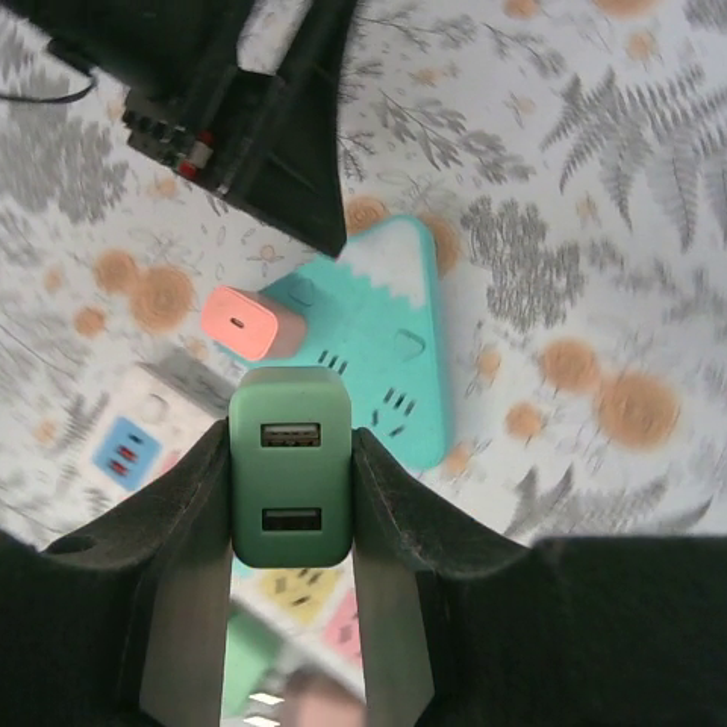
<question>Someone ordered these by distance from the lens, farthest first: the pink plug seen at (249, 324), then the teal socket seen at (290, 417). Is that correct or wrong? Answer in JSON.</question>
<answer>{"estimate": "correct"}</answer>
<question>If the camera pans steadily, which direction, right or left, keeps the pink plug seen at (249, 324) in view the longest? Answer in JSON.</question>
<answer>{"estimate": "left"}</answer>
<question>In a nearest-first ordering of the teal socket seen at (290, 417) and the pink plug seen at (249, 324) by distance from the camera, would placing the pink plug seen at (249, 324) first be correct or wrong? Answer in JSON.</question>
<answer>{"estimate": "wrong"}</answer>
